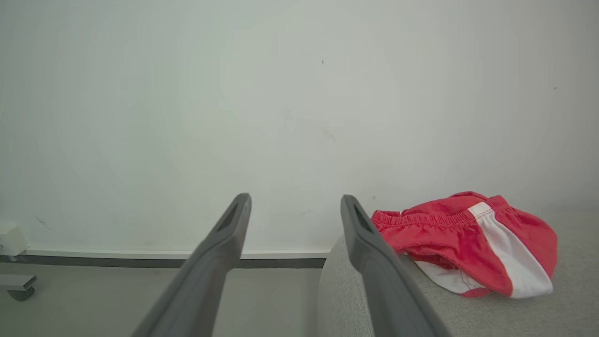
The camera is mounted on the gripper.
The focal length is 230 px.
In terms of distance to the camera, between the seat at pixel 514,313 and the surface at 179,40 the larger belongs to the surface at 179,40.
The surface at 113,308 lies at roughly 608 millimeters from the camera.
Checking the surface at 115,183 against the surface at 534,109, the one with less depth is the surface at 534,109.
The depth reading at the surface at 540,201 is 607 millimeters.
